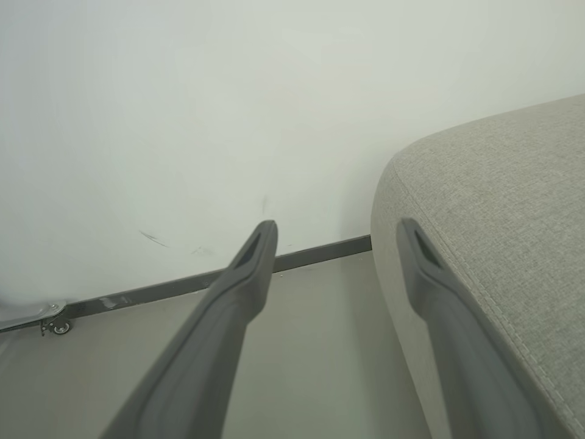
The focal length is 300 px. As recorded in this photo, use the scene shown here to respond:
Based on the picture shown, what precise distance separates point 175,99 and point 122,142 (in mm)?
142

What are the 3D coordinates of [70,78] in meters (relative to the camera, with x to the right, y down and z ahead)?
(-0.379, -0.241, 0.566)

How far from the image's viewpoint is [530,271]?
185mm

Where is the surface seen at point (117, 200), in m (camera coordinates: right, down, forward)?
(-0.372, -0.040, 0.691)

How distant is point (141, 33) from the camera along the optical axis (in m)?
0.527

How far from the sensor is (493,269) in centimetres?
20.4

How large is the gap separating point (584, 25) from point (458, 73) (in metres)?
0.228

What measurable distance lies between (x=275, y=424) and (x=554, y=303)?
0.486 m

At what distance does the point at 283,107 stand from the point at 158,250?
1.501 feet

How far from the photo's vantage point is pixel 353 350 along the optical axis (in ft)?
1.865

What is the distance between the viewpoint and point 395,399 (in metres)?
0.472

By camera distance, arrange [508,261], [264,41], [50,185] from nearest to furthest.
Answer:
[508,261] → [264,41] → [50,185]

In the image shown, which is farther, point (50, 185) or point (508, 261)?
point (50, 185)

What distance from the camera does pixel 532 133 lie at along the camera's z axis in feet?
0.963

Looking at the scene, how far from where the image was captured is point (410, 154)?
38.0cm

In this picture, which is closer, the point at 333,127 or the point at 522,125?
the point at 522,125

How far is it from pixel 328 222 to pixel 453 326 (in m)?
0.668

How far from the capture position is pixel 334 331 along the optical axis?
2.015 feet

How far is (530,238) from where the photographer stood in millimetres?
200

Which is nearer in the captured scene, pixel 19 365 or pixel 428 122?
pixel 428 122

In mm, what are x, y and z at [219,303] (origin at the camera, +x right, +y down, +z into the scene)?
(-19, 22, 81)

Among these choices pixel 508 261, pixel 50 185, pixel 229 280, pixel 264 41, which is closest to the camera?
pixel 229 280

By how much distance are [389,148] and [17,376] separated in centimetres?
101.9
